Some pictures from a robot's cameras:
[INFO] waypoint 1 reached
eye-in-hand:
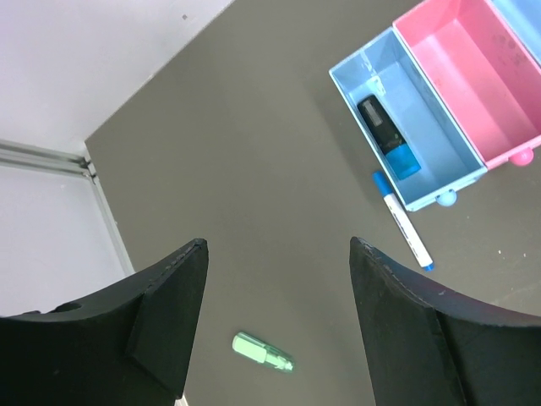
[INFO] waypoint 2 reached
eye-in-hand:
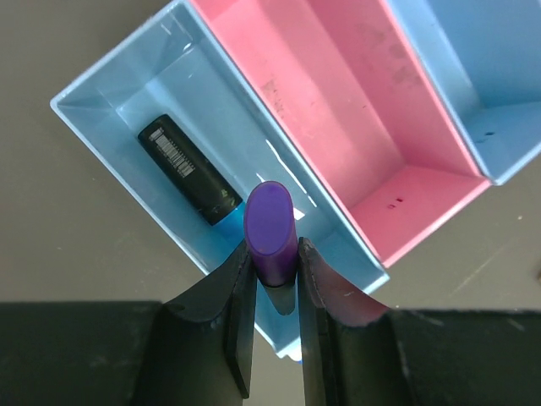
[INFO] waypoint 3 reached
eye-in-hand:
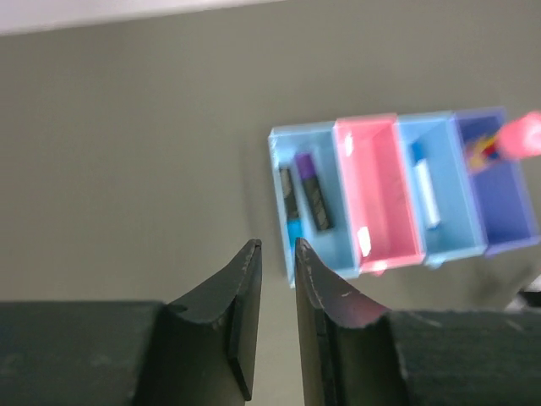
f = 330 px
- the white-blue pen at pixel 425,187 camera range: 0.444 m
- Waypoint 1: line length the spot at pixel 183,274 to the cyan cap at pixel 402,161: 0.309 m
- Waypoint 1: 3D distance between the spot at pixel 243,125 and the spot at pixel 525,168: 0.338 m
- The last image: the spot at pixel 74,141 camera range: 0.409 m
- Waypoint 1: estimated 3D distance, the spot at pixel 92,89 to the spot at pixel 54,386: 0.560 m
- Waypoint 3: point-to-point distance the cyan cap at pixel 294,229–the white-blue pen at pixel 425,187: 0.191 m
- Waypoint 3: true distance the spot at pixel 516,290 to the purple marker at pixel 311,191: 0.319 m
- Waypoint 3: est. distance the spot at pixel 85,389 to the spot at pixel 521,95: 0.643 m
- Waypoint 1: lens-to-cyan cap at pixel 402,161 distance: 0.361 m
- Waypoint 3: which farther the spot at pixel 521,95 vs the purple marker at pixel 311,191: the spot at pixel 521,95
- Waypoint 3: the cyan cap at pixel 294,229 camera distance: 0.406 m
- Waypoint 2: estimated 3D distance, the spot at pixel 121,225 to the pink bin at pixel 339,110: 0.168 m
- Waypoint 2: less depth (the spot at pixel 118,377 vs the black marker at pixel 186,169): the spot at pixel 118,377
